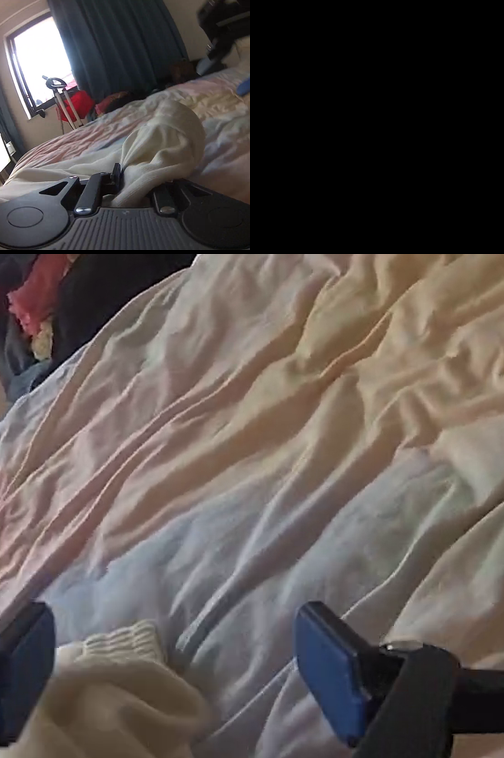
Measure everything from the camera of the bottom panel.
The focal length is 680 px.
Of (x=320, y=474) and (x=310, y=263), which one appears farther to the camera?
(x=310, y=263)

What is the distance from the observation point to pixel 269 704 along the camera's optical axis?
306mm

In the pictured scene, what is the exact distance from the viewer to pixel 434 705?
0.083 m

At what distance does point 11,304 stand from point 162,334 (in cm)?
100.1

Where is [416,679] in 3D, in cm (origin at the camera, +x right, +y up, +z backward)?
(2.3, -2.4, -9.0)

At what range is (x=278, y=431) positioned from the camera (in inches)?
18.48

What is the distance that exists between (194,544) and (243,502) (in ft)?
0.132

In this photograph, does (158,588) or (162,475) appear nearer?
(158,588)

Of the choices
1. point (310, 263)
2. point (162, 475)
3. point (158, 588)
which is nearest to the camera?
point (158, 588)

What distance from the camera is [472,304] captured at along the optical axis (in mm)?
423

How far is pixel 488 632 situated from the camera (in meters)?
0.266

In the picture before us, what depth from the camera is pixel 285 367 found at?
50.6 centimetres

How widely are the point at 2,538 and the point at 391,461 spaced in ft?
1.197

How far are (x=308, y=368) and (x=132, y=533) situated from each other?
17.7cm

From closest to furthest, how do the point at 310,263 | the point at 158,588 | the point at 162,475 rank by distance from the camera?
1. the point at 158,588
2. the point at 162,475
3. the point at 310,263

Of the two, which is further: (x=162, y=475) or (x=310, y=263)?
(x=310, y=263)

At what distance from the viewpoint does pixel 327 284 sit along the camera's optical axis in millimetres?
570

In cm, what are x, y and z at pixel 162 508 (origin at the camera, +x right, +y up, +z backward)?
(-6.3, -0.2, -47.6)

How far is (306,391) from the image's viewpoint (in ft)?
1.570

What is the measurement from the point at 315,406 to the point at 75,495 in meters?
0.208

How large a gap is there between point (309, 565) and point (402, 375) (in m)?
0.152

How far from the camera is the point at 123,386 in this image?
2.136 feet

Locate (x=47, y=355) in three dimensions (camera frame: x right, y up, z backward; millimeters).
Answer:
(-460, 340, -1465)
